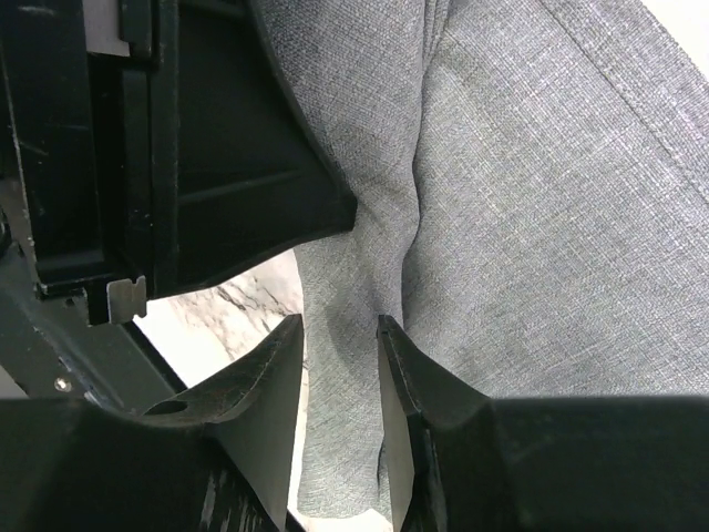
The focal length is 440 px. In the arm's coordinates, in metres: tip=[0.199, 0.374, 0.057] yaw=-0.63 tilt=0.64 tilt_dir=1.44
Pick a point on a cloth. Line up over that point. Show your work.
Cloth: pixel (517, 143)
Where the gripper would land: (363, 298)
Error right in the image ≈ 0.051 m
Error up in the image ≈ 0.059 m
Image right, in the arm's axes = (cos(yaw), sin(yaw)) = (cos(-0.63), sin(-0.63)) = (0.808, -0.589)
Image up, in the arm's axes = (-sin(yaw), cos(yaw)) = (0.589, 0.808)
Move = error right × image right + error up × image up = 0.051 × (0.808, -0.589) + 0.059 × (0.589, 0.808) = (0.076, 0.018) m
Target = tip + move = (0.199, 0.374) + (0.076, 0.018) = (0.275, 0.392) m
Distance to move = √(0.076² + 0.018²) = 0.078 m
Lined up before moving (within 0.02 m)? 0.078 ≥ 0.02, so no
